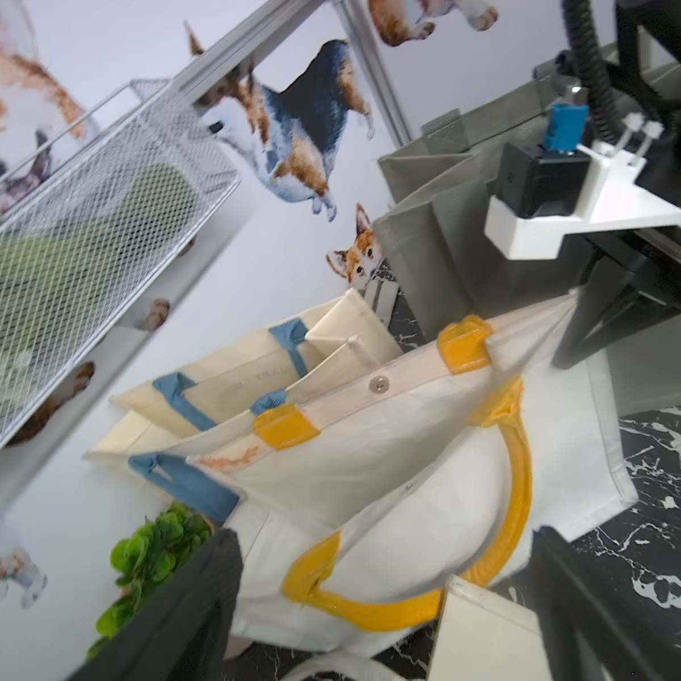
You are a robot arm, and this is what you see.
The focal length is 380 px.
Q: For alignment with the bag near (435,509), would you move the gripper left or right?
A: Right
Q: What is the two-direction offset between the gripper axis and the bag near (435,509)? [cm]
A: Right: 3.6 cm, down: 15.7 cm
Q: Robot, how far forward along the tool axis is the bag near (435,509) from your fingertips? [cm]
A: 14.1 cm
